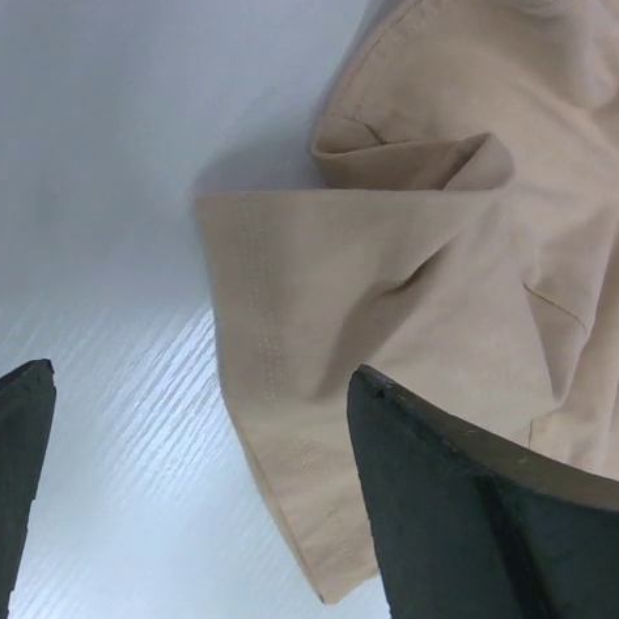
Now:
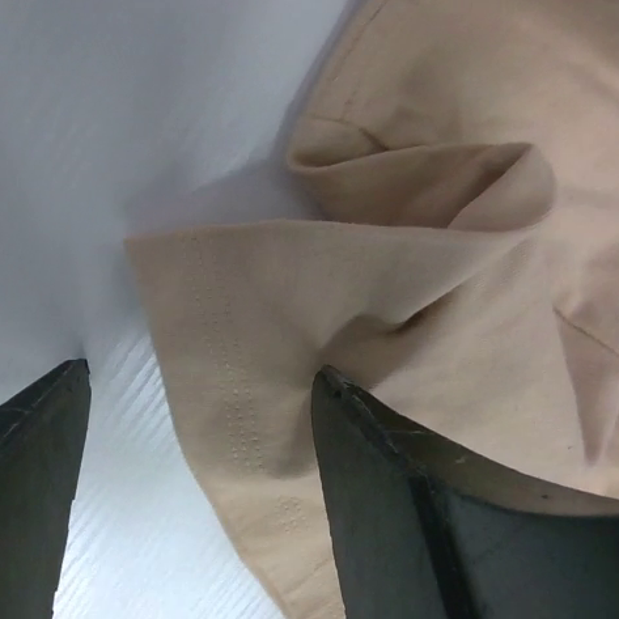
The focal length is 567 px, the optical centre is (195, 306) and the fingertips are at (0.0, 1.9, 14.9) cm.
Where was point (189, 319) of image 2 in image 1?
[237, 272]
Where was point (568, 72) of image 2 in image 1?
[518, 92]
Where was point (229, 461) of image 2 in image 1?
[261, 404]
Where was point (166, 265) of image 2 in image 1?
[224, 222]
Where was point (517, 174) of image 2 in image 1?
[484, 152]
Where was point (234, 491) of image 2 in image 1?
[263, 432]
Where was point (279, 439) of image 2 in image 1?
[304, 389]
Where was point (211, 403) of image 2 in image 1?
[249, 349]
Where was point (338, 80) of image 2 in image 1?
[351, 88]
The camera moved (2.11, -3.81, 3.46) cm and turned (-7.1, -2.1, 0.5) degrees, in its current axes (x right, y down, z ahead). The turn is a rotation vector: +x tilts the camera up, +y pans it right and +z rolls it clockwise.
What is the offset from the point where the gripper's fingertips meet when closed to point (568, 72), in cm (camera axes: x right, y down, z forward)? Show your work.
Same point in image 1: (518, 92)
Lens distortion: small
Corrected for the turn = (518, 92) rotated by (7.1, 2.1, -0.5) degrees = (564, -2)
Parallax in y = -2 - 72 = -74 px
Pixels from centre = -2 - 306 = -308 px
Depth = (focal length * move down - pixels from centre * move ahead) / parallax = (567 * (-3.81) - (-308) * 3.46) / (-74) = (-2160.27 - (-1065.68)) / (-74) = -1094.59 / (-74) = 14.8 cm
Right of the camera = (x - centre x) * depth / focal length = (568 - 195) * 14.8 / 567 = 9.7 cm
Down from the camera = (y - centre y) * depth / focal length = (72 - 306) * 14.8 / 567 = -6.1 cm
Offset = (right, down, depth) - fingertips = (9.7, -6.1, 14.8) - (0.0, 1.9, 14.9) = (9.7, -8.0, -0.1) cm
Between the fingers? no
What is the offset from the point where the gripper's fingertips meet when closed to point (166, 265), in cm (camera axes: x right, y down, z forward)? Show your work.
Same point in image 1: (224, 222)
Lens distortion: small
Corrected for the turn = (224, 222) rotated by (7.1, 2.1, -0.5) degrees = (245, 148)
Parallax in y = 148 - 265 = -117 px
Pixels from centre = 148 - 306 = -158 px
Depth = (focal length * move down - pixels from centre * move ahead) / parallax = (567 * (-3.81) - (-158) * 3.46) / (-117) = (-2160.27 - (-546.68)) / (-117) = -1613.59 / (-117) = 13.8 cm
Right of the camera = (x - centre x) * depth / focal length = (166 - 195) * 13.8 / 567 = -0.7 cm
Down from the camera = (y - centre y) * depth / focal length = (265 - 306) * 13.8 / 567 = -1.0 cm
Offset = (right, down, depth) - fingertips = (-0.7, -1.0, 13.8) - (0.0, 1.9, 14.9) = (-0.7, -2.9, -1.1) cm
Between the fingers? no
